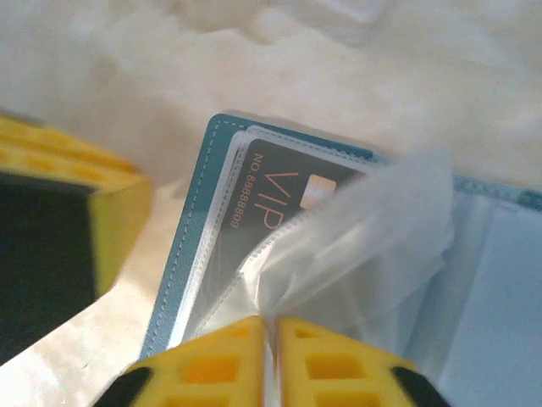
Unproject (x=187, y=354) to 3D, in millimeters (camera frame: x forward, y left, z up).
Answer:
(69, 17, -31)

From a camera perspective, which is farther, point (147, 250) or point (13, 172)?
point (147, 250)

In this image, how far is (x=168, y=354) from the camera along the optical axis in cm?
6.9

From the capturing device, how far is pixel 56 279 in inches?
3.37

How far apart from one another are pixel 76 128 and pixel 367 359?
0.14 meters

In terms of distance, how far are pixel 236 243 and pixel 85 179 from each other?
0.05 metres

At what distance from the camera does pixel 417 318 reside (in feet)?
0.33

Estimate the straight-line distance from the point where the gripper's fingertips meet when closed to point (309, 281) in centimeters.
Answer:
1.8

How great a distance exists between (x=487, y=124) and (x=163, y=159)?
11.3 centimetres

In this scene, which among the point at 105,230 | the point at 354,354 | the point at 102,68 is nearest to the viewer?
the point at 354,354

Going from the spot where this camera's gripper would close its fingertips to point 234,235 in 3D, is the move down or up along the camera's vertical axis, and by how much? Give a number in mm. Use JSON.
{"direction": "up", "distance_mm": 26}

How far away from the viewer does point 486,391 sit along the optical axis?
95 millimetres

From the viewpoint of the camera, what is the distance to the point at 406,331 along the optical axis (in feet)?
0.34

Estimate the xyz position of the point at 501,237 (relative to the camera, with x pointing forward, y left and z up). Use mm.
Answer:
(98, -68, -9)

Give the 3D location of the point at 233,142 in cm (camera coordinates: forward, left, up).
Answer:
(11.9, 1.4, 2.3)

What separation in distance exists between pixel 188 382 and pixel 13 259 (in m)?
0.05

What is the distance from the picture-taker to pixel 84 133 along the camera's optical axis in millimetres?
139

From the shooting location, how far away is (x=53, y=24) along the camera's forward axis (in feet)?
0.48

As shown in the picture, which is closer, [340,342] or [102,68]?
[340,342]

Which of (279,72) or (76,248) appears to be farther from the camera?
(279,72)

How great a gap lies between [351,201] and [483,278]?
0.05 m

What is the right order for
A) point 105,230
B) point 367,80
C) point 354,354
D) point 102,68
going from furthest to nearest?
point 102,68, point 367,80, point 105,230, point 354,354

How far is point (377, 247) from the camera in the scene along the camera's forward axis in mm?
97

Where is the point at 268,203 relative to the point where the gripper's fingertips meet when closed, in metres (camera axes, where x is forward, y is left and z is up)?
(0.011, 0.001, 0.037)

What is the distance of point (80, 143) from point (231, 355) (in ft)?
0.31

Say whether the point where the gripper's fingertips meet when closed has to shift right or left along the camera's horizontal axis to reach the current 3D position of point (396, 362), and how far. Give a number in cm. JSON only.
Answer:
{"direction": "right", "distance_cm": 2.4}

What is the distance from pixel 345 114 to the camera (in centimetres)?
11.4
